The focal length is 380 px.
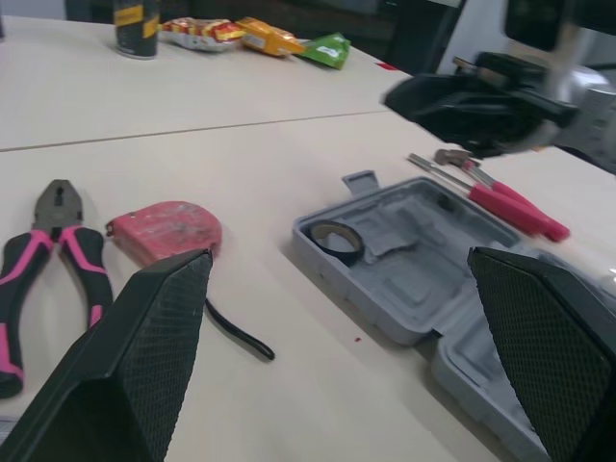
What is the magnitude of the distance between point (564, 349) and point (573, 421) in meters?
0.011

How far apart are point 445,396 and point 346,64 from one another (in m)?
0.736

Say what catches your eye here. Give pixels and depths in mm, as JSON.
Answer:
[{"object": "tape roll", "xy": [340, 253], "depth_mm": 264}]

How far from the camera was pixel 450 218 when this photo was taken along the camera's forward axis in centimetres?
37.4

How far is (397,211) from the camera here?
0.338m

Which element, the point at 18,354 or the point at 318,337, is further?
the point at 318,337

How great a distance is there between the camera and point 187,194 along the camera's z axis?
29.9 centimetres

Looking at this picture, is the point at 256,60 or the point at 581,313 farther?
the point at 256,60

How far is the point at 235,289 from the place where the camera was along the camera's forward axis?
0.235 metres

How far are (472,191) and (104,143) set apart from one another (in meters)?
0.380

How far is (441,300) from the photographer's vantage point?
0.264 meters

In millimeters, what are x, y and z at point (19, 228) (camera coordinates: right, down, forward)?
(-175, 0, 226)

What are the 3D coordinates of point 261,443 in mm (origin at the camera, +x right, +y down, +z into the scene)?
(-22, 95, 166)

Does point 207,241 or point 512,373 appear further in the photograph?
point 207,241

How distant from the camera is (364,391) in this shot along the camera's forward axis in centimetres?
20.1

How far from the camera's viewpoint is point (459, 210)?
37.6 cm

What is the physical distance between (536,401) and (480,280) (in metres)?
0.030

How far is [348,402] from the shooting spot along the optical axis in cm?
19.3
